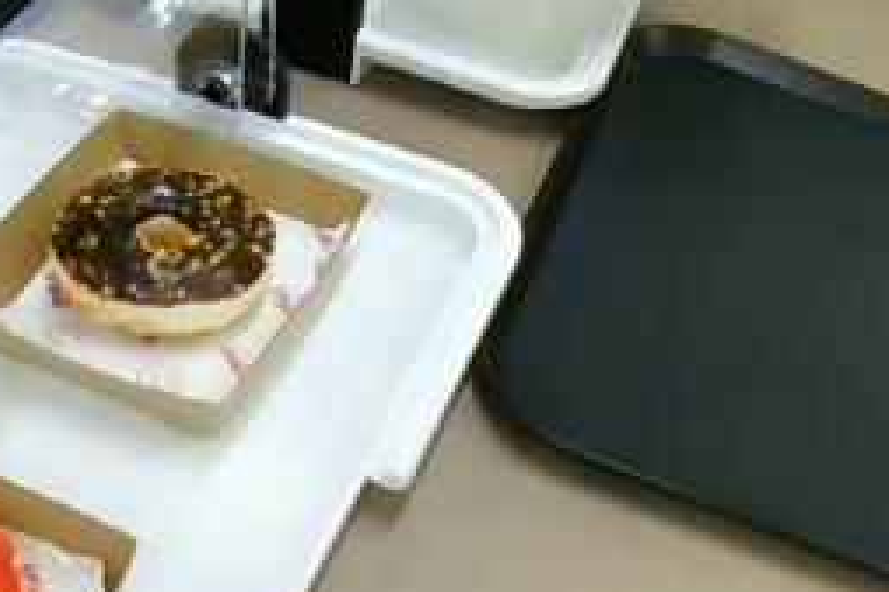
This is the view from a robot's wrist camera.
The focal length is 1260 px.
Operator: How wide does the chocolate donut seen at (159, 250) measure? A rough figure will do.
Robot: Probably around 93mm.
Operator: what is distance of the chocolate donut seen at (159, 250) to the camera
A rough figure will do.
Robot: Approximately 517mm.
